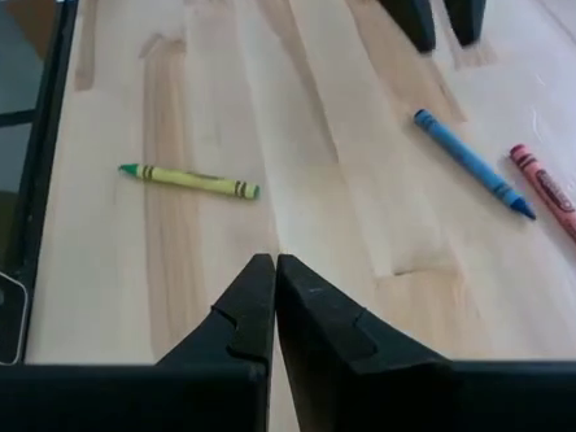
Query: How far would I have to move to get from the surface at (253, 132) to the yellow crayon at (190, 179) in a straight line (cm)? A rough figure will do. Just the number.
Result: 5
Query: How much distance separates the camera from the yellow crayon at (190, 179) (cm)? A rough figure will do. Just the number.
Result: 26
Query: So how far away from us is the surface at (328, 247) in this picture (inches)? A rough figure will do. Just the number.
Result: 9
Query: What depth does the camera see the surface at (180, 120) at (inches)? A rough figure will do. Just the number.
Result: 11
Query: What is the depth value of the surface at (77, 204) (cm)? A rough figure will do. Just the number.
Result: 25
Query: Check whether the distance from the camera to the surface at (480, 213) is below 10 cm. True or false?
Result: false
